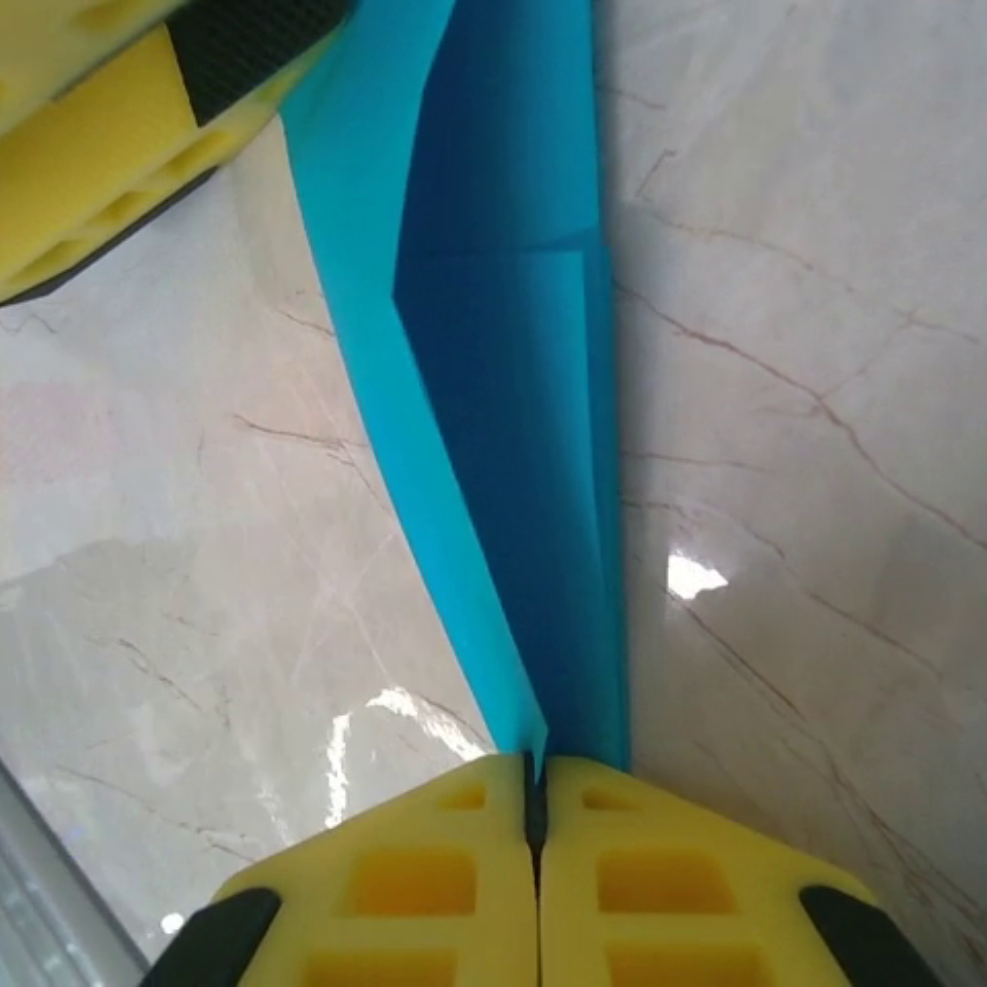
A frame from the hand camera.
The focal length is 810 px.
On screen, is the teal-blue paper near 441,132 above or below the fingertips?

above

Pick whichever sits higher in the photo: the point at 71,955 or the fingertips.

the fingertips

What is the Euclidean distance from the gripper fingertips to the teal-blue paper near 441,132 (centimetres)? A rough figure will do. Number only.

7

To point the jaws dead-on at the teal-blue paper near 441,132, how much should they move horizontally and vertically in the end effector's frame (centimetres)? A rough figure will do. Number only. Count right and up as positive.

(-1, 7)

